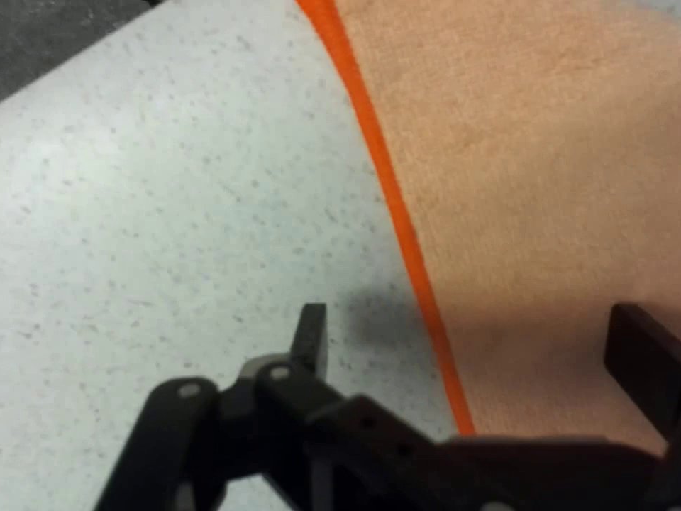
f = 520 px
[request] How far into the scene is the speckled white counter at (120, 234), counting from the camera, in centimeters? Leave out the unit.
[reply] 18.6
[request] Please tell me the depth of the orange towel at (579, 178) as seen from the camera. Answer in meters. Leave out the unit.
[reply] 0.157
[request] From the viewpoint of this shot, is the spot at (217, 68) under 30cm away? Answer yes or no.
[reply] yes
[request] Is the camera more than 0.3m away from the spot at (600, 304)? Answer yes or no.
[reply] no
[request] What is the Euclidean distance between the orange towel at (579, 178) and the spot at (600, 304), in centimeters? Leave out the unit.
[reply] 4.2
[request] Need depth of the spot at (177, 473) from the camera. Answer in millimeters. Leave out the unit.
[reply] 87
